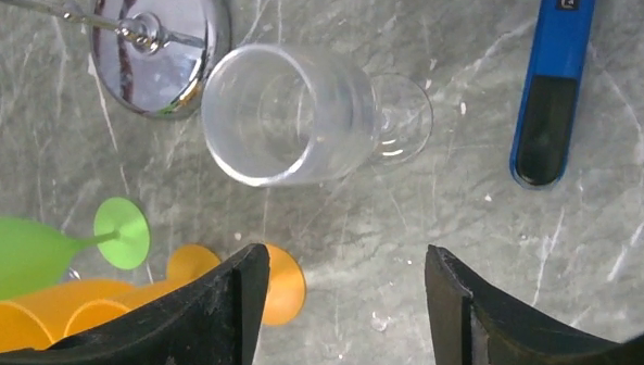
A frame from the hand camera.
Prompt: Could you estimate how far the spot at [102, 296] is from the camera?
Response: The spot at [102, 296] has a depth from the camera of 33.7 cm.

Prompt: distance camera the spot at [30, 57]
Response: The distance between the lens and the spot at [30, 57] is 52.2 cm.

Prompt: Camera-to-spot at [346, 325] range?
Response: The picture puts the spot at [346, 325] at a depth of 39.5 cm.

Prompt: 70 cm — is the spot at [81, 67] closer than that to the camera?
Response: yes

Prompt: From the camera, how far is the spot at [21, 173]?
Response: The depth of the spot at [21, 173] is 55.2 cm.

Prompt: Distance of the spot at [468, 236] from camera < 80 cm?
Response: yes

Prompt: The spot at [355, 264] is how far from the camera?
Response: The camera is separated from the spot at [355, 264] by 38.5 cm.

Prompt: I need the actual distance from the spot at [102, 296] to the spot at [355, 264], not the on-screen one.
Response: In the real scene, the spot at [102, 296] and the spot at [355, 264] are separated by 18.6 cm, point to point.

